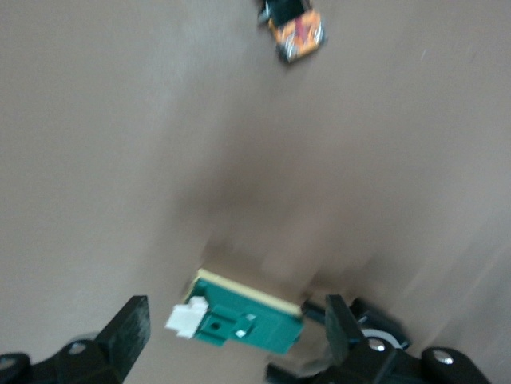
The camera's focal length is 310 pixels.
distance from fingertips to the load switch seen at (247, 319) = 14 cm
